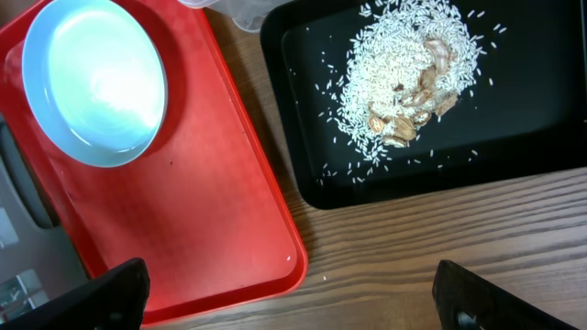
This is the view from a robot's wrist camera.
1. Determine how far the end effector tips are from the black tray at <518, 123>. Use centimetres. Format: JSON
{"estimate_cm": 27.3}
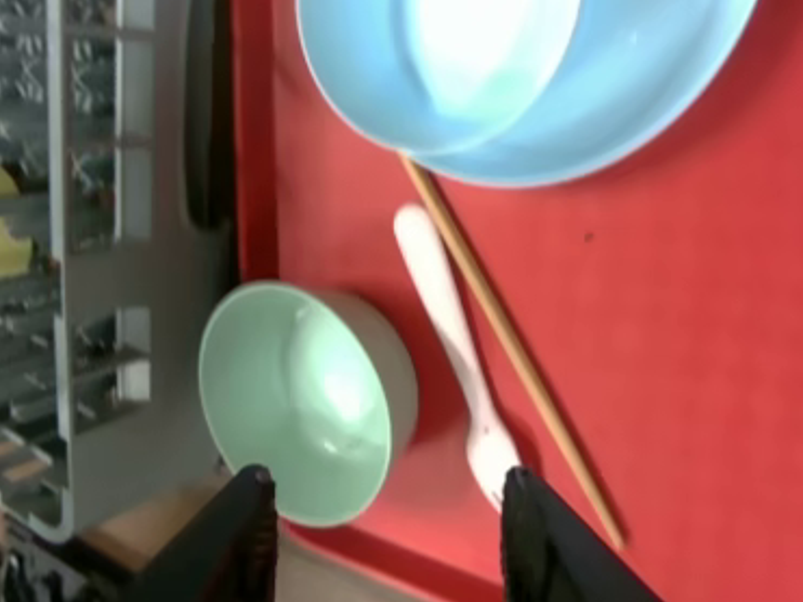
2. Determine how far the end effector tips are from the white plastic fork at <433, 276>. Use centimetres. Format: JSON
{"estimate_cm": 22.8}
